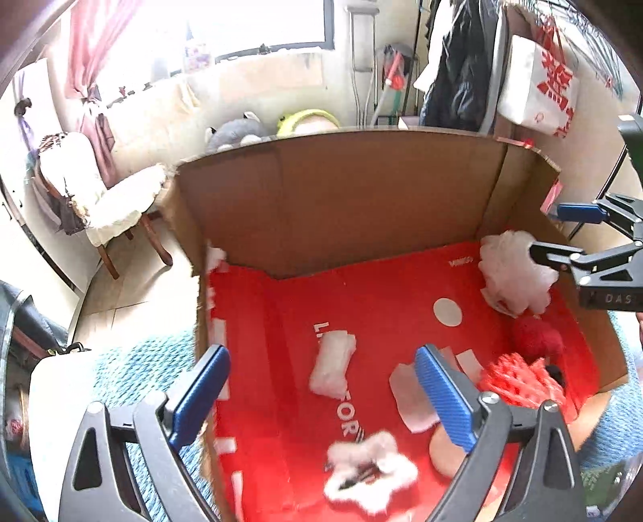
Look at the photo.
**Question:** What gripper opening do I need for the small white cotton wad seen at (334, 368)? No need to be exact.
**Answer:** ~0.03 m

